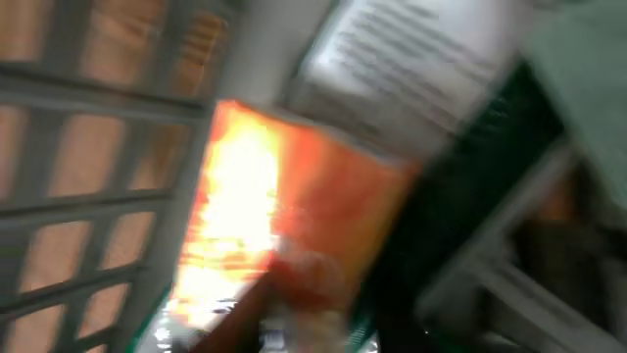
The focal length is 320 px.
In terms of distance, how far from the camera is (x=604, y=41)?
64 mm

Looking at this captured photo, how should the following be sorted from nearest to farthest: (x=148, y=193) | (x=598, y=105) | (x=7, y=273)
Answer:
1. (x=598, y=105)
2. (x=7, y=273)
3. (x=148, y=193)

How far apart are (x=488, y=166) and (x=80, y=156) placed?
10.8 centimetres

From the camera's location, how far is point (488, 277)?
84mm

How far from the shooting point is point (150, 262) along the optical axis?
132mm

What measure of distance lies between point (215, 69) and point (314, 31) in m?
0.035

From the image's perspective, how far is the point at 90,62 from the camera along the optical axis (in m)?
0.074

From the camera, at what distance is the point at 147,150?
101 millimetres

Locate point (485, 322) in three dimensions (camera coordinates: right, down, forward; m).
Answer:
(0.046, 0.039, 0.085)

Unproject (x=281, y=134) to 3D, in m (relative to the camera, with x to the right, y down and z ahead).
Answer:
(-0.009, -0.011, 0.084)

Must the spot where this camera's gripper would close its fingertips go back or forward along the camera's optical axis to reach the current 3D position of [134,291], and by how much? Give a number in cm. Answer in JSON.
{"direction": "forward", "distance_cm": 3.9}

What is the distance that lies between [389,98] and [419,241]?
0.042 metres

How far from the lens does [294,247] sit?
85mm

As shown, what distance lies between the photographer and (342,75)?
9.8 centimetres

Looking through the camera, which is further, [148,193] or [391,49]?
[148,193]

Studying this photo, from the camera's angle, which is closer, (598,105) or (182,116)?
(598,105)

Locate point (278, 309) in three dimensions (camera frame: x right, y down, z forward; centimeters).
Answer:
(-1.0, 3.7, 8.8)

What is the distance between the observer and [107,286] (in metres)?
0.122

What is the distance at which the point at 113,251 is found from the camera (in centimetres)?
11.5

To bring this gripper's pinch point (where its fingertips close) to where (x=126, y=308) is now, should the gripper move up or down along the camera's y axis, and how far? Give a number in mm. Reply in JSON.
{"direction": "down", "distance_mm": 24}

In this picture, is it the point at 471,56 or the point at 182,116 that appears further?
the point at 182,116

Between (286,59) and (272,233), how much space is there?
2.29 inches

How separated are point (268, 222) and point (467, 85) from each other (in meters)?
0.064

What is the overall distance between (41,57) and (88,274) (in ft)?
0.254

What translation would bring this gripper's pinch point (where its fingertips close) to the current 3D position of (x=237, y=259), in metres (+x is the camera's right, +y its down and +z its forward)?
(-0.022, -0.009, -0.002)

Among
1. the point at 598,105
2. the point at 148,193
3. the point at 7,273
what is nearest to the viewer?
the point at 598,105

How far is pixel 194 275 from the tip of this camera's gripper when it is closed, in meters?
0.038
